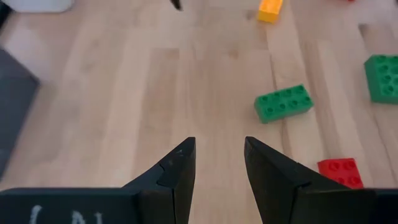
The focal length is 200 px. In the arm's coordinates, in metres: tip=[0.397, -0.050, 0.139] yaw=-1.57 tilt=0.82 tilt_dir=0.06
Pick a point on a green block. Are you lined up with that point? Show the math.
Green block: pixel (283, 103)
Spot straight below the gripper: (216, 185)
Gap right in the picture ≈ 0.084 m
Gap up in the picture ≈ 0.092 m
Picture right, in the arm's axes = (cos(yaw), sin(yaw)) = (cos(-1.57), sin(-1.57)) = (0.001, -1.000)
Picture up, in the arm's axes = (-sin(yaw), cos(yaw)) = (1.000, 0.001)
Move = gap right × picture right + gap up × picture up = 0.084 × (0.001, -1.000) + 0.092 × (1.000, 0.001) = (0.092, -0.084) m
Target = tip + move = (0.397, -0.050) + (0.092, -0.084) = (0.489, -0.134) m
Length of the move = √(0.092² + (-0.084)²) = 0.125 m
Lined up (within 0.02 m)? 0.125 ≥ 0.02, so no
